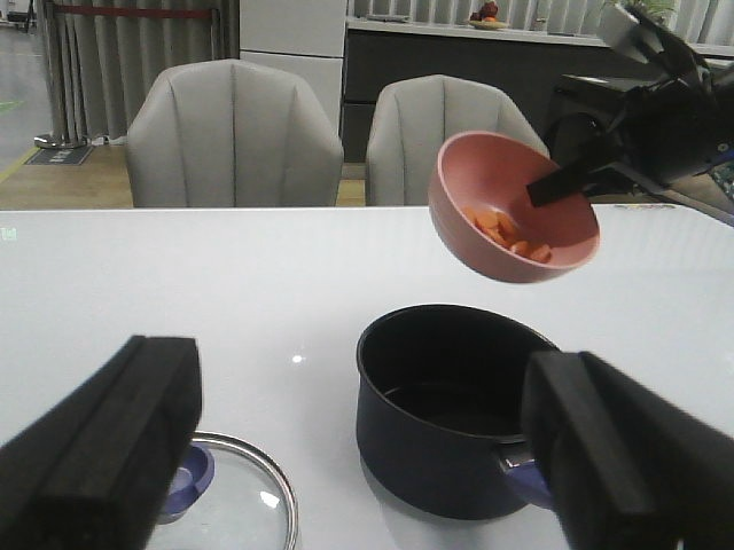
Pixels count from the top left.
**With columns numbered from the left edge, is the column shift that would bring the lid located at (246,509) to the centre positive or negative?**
positive

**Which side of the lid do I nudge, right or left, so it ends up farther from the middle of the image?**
right

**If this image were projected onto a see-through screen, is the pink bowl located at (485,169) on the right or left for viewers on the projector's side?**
right

